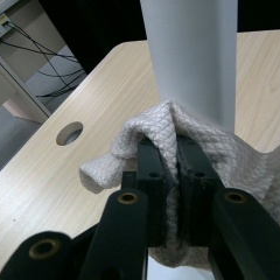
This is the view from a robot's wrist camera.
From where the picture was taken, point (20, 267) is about 5 cm away.
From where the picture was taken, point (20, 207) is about 33 cm away.
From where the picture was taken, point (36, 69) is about 158 cm away.
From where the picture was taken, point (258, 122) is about 27 cm away.
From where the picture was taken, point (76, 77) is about 201 cm away.
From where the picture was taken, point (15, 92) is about 153 cm away.
